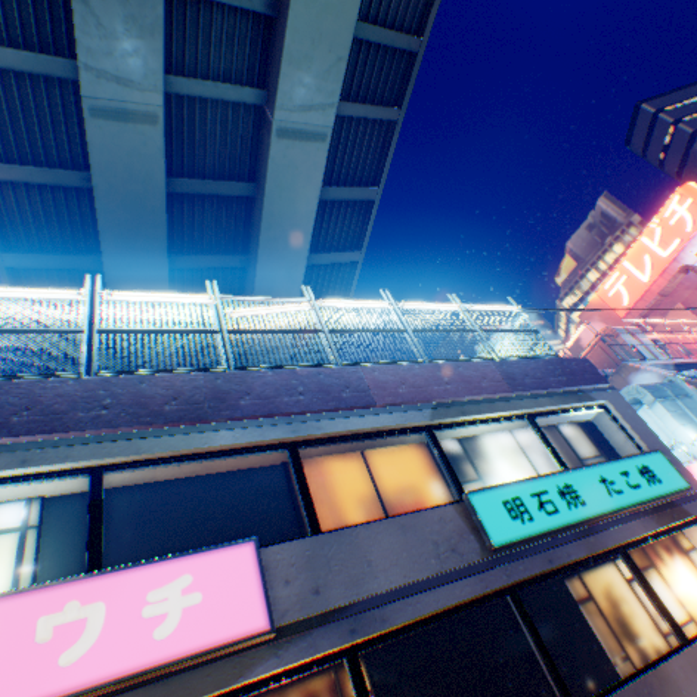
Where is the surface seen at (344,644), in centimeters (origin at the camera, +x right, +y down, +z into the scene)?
(-1, 360, 609)

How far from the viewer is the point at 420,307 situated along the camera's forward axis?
11971 mm

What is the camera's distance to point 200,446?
7.33 meters

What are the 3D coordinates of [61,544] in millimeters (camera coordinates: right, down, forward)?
(-3636, 2468, 6547)

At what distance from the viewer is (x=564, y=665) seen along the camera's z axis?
7.31 metres

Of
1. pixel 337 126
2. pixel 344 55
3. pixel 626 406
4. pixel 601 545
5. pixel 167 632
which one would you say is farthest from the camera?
pixel 337 126

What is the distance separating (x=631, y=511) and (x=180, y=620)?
8123 mm

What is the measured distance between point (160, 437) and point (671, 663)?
831cm

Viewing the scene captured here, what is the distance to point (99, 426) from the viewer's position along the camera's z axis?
23.2ft

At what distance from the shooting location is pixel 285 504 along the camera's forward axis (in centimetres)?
781

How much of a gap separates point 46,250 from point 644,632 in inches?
830

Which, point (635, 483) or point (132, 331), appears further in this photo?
point (635, 483)

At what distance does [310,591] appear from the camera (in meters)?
6.36

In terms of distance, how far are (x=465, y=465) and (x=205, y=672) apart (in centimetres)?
566

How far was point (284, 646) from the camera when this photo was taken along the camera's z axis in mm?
5852

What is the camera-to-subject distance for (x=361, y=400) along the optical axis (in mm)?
8921

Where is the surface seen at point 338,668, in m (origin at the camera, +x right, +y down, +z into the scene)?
(-0.09, 4.07, 6.42)

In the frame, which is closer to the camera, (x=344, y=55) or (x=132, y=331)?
(x=132, y=331)

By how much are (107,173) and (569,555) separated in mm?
16212

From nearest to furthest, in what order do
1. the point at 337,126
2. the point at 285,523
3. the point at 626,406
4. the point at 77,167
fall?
1. the point at 285,523
2. the point at 626,406
3. the point at 77,167
4. the point at 337,126

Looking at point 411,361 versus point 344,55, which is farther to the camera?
point 344,55

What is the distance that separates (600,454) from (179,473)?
9.17 meters

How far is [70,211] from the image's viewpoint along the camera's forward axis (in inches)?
688
